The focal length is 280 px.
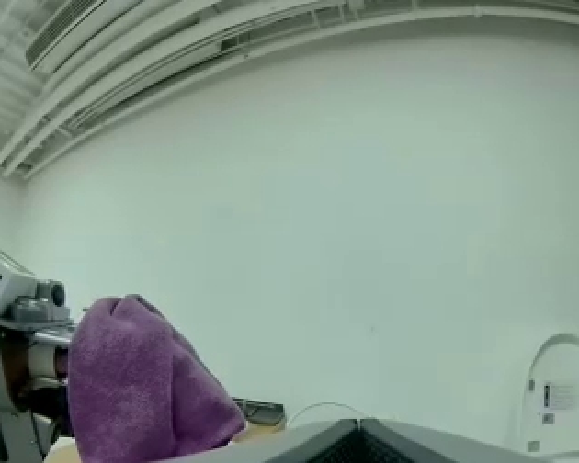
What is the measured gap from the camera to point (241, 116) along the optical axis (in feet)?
5.158

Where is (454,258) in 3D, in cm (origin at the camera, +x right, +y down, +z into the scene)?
(63.0, 8.5, 93.4)

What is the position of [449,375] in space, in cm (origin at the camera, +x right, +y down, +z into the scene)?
(59.1, 53.5, 82.3)

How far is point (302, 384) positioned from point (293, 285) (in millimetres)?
433

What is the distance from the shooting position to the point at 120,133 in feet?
7.027

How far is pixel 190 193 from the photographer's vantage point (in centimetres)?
159.3

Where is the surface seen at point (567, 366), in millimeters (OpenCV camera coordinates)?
(990, 453, 597)

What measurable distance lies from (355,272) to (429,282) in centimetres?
29.9

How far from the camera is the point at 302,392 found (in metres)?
1.047

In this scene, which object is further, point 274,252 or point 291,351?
point 274,252

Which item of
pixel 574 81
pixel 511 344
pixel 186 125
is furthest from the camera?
pixel 186 125

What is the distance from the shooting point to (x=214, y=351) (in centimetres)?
127.4

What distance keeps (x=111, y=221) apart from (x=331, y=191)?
1.609 metres

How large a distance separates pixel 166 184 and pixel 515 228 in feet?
6.063

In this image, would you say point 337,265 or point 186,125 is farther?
point 186,125

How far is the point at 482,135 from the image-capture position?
1.006 meters

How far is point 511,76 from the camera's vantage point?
1.008m

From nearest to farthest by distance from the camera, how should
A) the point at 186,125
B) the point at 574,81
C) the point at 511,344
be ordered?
the point at 511,344 → the point at 574,81 → the point at 186,125

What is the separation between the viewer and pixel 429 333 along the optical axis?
0.902 m

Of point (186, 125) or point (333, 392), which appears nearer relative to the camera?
point (333, 392)

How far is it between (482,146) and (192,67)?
1849 mm

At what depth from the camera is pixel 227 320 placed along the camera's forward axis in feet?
4.213

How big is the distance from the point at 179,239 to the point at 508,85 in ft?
6.037
